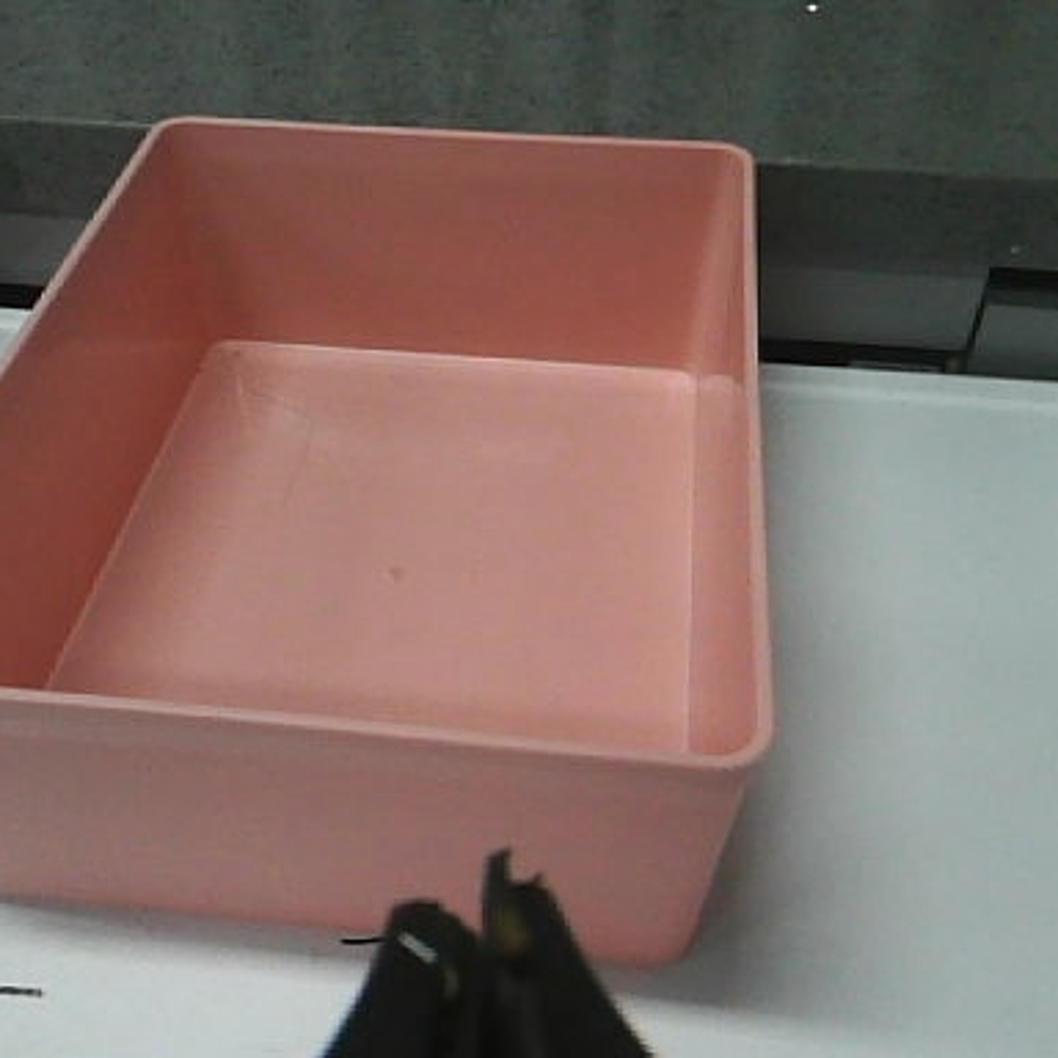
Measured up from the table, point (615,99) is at 9.4 cm.
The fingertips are 23.8 cm off the table.
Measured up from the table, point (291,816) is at 6.2 cm.
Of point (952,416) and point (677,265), point (952,416) is lower.
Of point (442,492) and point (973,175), point (973,175) is higher.
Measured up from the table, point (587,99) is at 9.4 cm.
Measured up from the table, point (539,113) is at 9.3 cm.
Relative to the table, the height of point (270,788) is 7.4 cm.
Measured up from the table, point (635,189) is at 8.7 cm.
